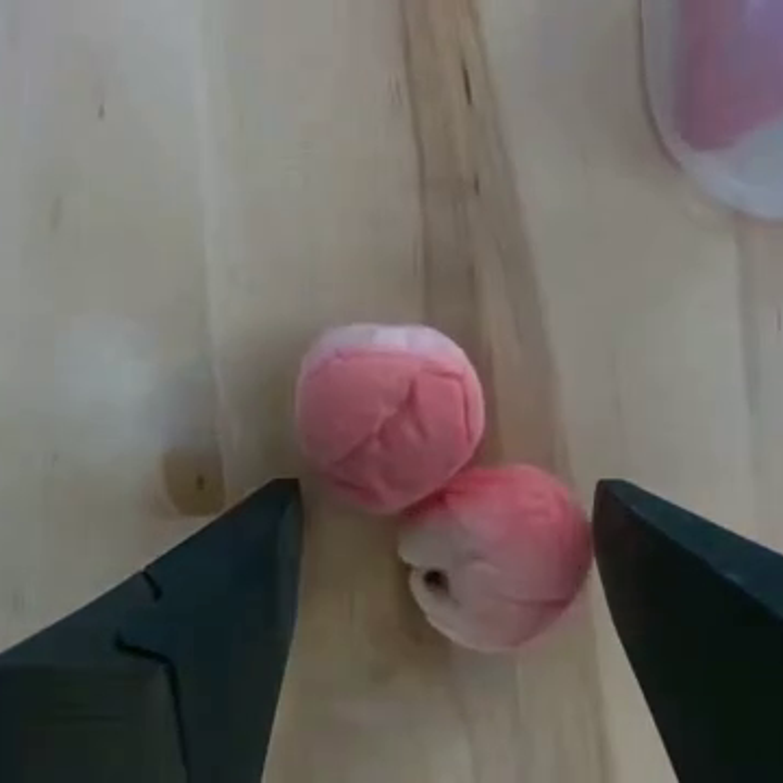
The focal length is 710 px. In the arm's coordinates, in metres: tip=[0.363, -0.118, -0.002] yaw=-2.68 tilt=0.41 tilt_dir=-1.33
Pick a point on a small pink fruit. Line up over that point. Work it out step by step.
Small pink fruit: at (496, 536)
Where the gripper would land: (471, 511)
Error right in the image ≈ 0.001 m
Error up in the image ≈ -0.002 m
Image right, in the arm's axes = (cos(yaw), sin(yaw)) = (cos(-2.68), sin(-2.68)) = (-0.895, -0.445)
Image up, in the arm's axes = (-sin(yaw), cos(yaw)) = (0.445, -0.895)
Move = error right × image right + error up × image up = 0.001 × (-0.895, -0.445) + (-0.002) × (0.445, -0.895) = (-0.002, 0.001) m
Goal = tip + move = (0.363, -0.118) + (-0.002, 0.001) = (0.361, -0.117) m
Distance to move = √((-0.002)² + 0.001²) = 0.002 m
Lined up to begin with (within 0.02 m)? 0.002 < 0.02, so yes
